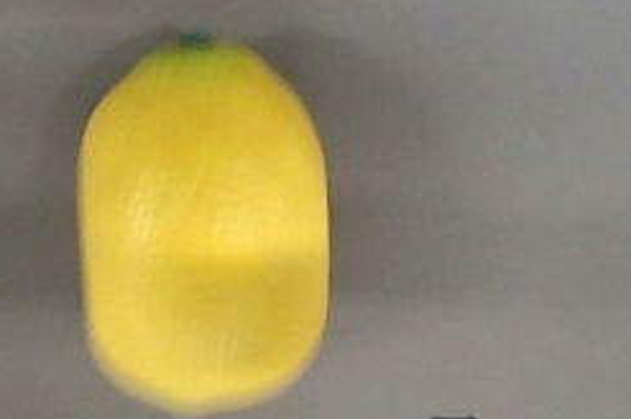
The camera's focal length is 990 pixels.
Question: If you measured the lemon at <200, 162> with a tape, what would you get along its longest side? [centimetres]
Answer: Approx. 8.6 centimetres.

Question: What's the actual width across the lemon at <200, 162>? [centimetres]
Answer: Approx. 5.5 centimetres.

